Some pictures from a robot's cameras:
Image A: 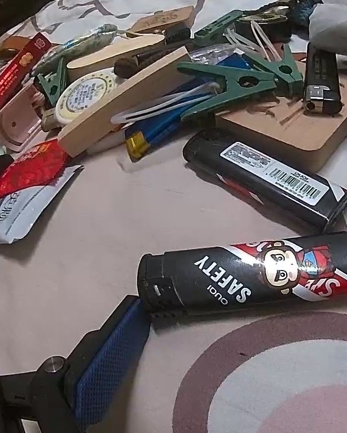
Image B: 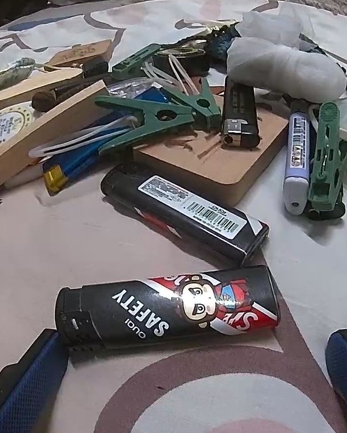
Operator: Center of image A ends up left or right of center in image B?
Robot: Left
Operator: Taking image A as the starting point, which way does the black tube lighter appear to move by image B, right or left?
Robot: Left
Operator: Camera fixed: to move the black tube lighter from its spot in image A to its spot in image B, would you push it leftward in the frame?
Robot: Yes
